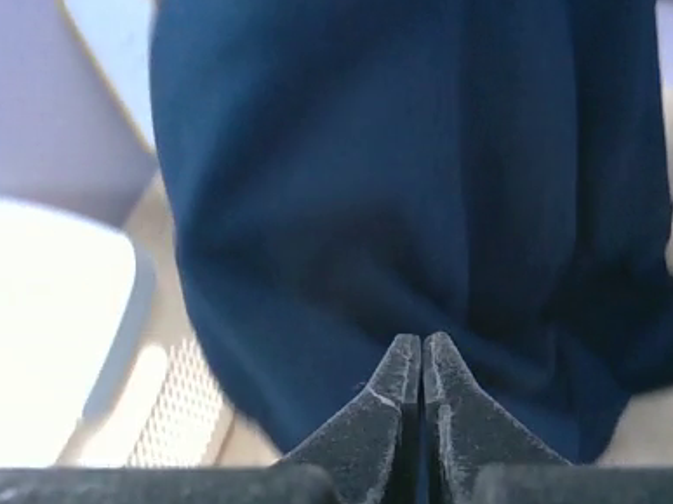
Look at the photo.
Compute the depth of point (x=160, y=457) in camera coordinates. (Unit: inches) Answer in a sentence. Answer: The z-distance from the camera to point (x=160, y=457) is 23.6 in.
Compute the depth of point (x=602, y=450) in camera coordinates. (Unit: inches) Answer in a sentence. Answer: The z-distance from the camera to point (x=602, y=450) is 19.6 in.
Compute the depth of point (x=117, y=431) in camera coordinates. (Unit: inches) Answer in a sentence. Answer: The z-distance from the camera to point (x=117, y=431) is 21.7 in.
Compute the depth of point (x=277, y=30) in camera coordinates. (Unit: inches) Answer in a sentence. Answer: The z-distance from the camera to point (x=277, y=30) is 8.0 in.
